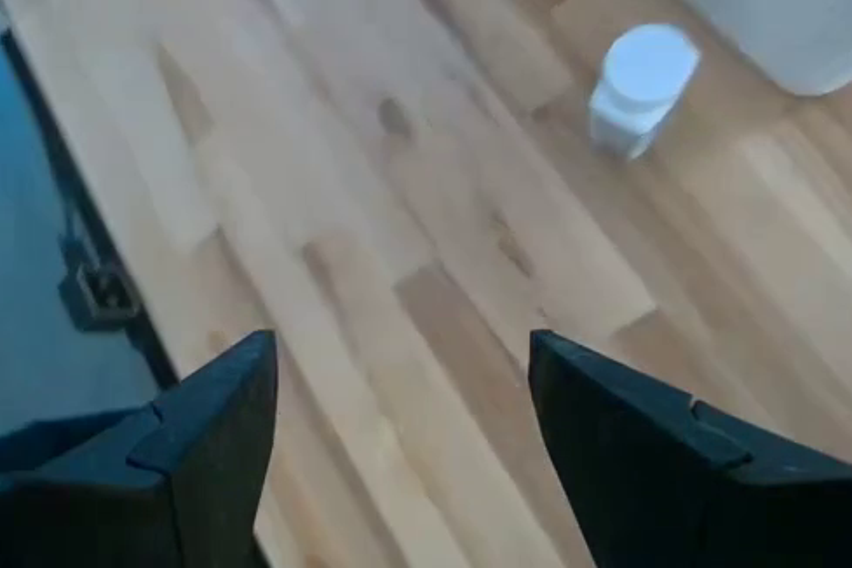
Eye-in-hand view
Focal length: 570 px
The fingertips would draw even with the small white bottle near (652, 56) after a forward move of 7.7 inches.
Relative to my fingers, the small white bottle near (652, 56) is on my right.
